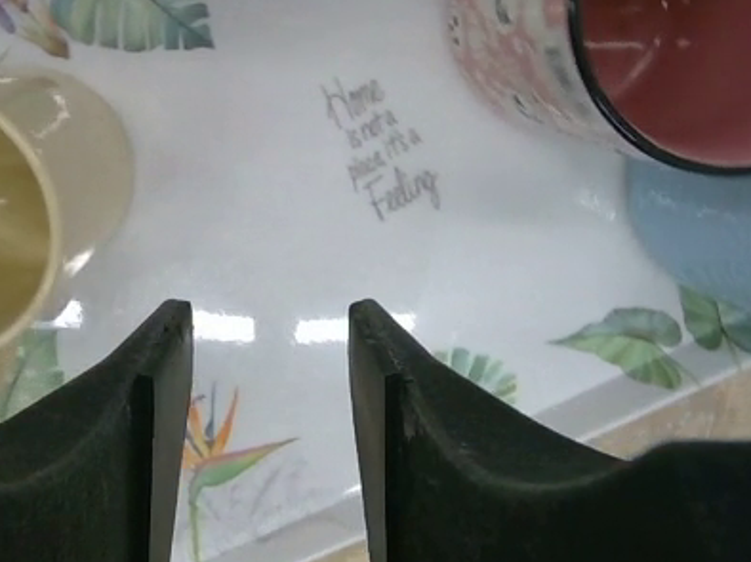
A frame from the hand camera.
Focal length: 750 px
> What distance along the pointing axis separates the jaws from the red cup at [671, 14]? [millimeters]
145 millimeters
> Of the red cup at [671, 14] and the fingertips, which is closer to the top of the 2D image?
The red cup at [671, 14]
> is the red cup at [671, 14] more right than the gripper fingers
Yes
